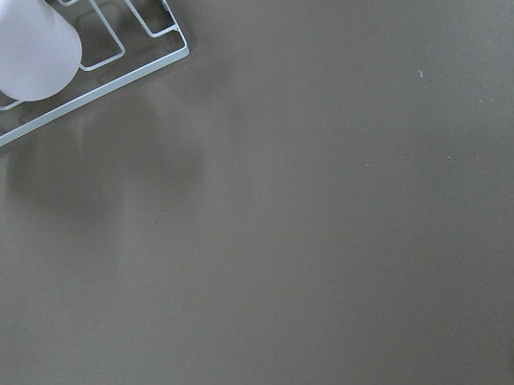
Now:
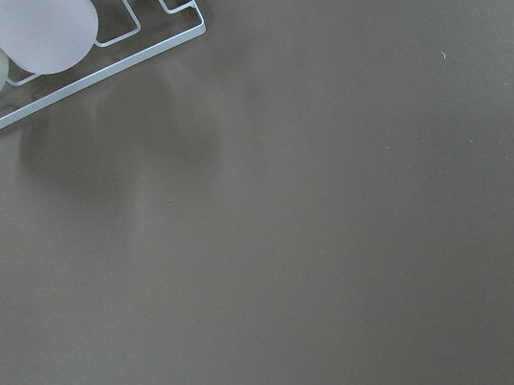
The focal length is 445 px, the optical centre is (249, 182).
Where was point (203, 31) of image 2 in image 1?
[186, 53]
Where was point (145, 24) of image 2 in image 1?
[129, 47]
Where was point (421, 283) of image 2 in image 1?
[403, 297]
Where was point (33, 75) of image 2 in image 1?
[17, 101]
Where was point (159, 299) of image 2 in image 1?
[146, 318]
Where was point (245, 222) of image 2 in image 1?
[230, 240]
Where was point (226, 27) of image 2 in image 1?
[209, 49]
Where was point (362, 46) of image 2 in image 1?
[341, 66]
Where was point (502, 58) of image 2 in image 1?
[478, 76]
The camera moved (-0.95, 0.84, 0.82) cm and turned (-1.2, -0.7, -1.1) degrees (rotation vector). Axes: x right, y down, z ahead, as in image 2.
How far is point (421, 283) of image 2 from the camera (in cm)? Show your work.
Match in image 1: (403, 297)
Lens distortion: small
Without the rotation = (403, 297) rotated by (1.2, 0.7, 1.1) degrees = (406, 291)
Parallax in x = 406 - 421 = -15 px
Pixels from centre = 406 - 249 = 157 px
Depth = (focal length * move right - pixels from centre * move ahead) / parallax = (445 * (-0.95) - 157 * 0.82) / (-15) = (-422.75 - 128.74) / (-15) = -551.49 / (-15) = 36.8 cm
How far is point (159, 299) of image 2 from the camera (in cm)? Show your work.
Match in image 1: (146, 318)
Lens distortion: small
Without the rotation = (146, 318) rotated by (1.2, 0.7, 1.1) degrees = (150, 306)
Parallax in x = 150 - 159 = -9 px, too small to triangulate
Depth by eye ~ 38.6 cm
